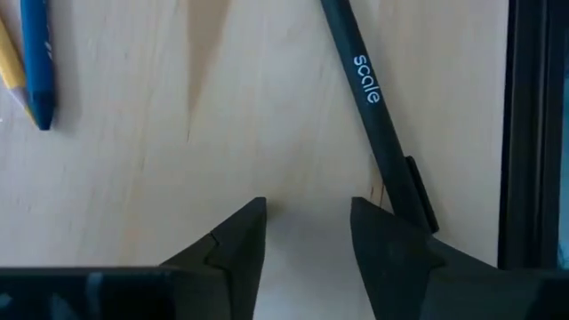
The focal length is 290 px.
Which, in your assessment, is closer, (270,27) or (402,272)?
(402,272)

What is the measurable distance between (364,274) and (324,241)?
0.02 m

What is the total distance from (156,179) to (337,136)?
0.07 metres

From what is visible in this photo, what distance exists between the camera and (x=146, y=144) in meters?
0.11

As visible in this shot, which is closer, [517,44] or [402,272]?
[402,272]

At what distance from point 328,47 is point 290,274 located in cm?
8.4

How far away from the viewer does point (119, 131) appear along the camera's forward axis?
0.11m

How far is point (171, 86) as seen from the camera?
10.7 centimetres

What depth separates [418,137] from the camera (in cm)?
10.6

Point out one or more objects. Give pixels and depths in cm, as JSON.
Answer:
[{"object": "dark frame rail", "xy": [533, 133], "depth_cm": 10.4}, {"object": "black pen", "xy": [373, 110], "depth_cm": 10.2}]

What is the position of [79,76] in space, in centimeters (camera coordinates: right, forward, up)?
(-7.8, 10.7, 3.2)

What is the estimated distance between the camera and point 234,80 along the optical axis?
107mm

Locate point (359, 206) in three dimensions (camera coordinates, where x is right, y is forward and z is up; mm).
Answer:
(24, 95, -15)

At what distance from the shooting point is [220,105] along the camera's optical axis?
10.6 cm

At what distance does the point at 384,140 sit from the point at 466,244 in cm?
4.9

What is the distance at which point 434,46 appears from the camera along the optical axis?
10.7 centimetres

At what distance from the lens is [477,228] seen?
0.342 feet
